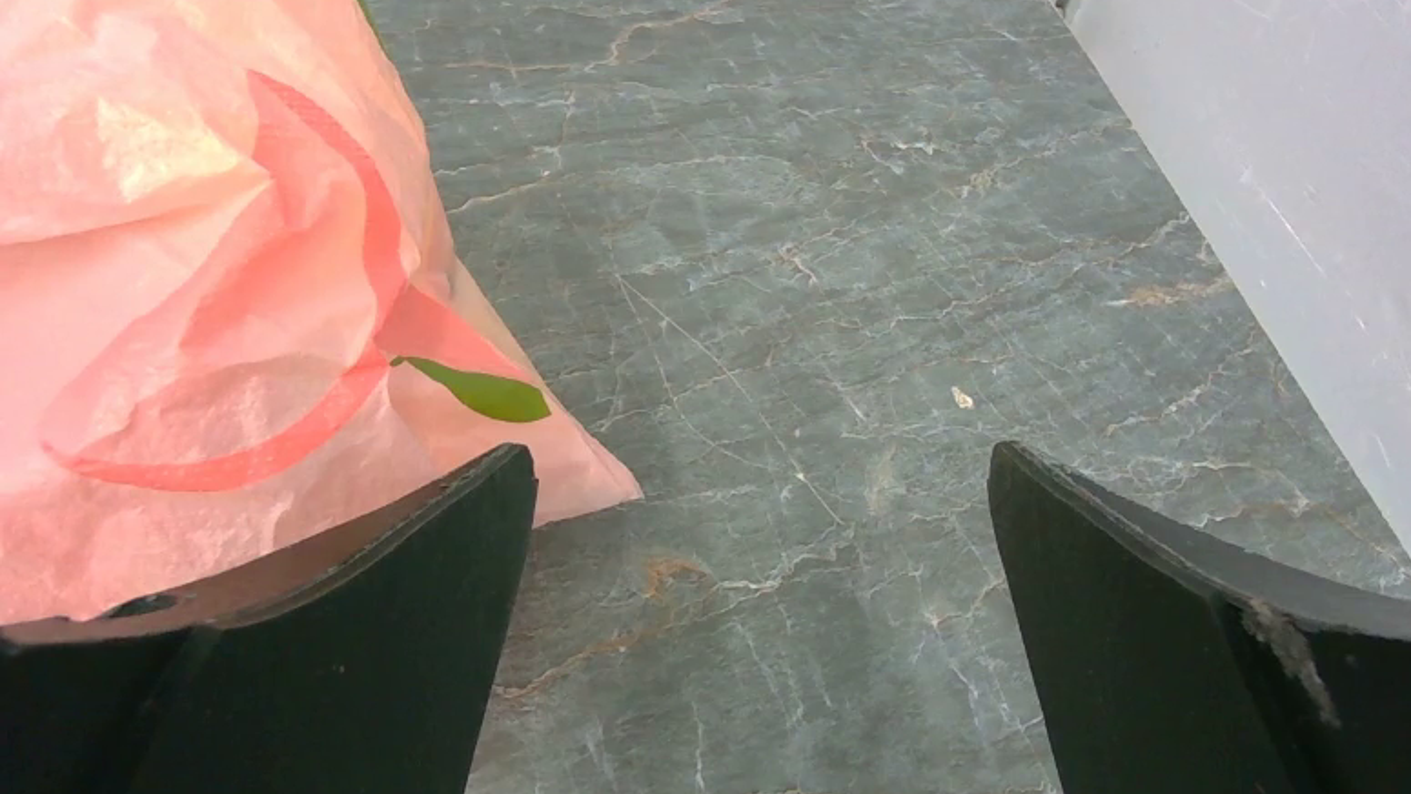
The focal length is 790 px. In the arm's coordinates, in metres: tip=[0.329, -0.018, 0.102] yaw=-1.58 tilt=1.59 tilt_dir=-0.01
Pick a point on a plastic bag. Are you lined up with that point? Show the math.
Plastic bag: at (184, 257)
Going straight down, the gripper lands at: (713, 642)
Offset right in the image ~ -0.086 m
Offset up in the image ~ -0.003 m
Image right, in the arm's axes = (cos(yaw), sin(yaw)) = (cos(-1.58), sin(-1.58)) = (-0.009, -1.000)
Image up, in the arm's axes = (-sin(yaw), cos(yaw)) = (1.000, -0.009)
Move = offset right * image right + offset up * image up = -0.086 * (-0.009, -1.000) + (-0.003) * (1.000, -0.009) = (-0.002, 0.086) m
New position = tip + move = (0.329, -0.018) + (-0.002, 0.086) = (0.327, 0.068) m
Distance to move = sqrt((-0.002)**2 + 0.086**2) = 0.086 m
Lined up (within 0.02 m)? 0.086 >= 0.02, so no
